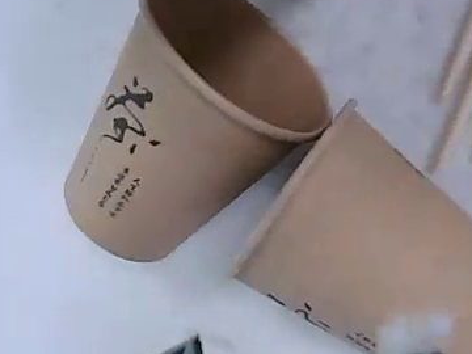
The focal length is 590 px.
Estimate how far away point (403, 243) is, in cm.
16.9
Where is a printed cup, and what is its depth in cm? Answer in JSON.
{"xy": [167, 156], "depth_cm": 18.4}
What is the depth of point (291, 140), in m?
0.180
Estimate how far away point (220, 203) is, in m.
0.209
